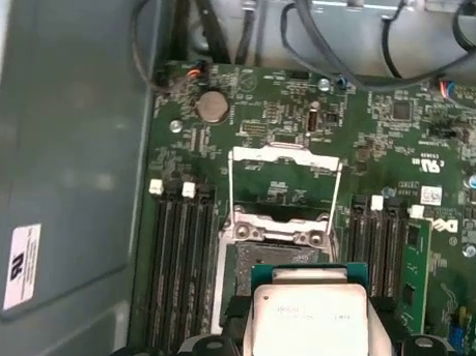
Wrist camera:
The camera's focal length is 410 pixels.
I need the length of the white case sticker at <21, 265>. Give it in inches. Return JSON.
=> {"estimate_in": 1.2}
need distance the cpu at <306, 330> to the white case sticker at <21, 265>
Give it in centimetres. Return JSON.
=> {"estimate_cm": 11.1}
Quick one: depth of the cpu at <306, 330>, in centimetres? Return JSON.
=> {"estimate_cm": 15.3}
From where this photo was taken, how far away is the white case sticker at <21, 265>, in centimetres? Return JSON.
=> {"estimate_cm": 15.6}
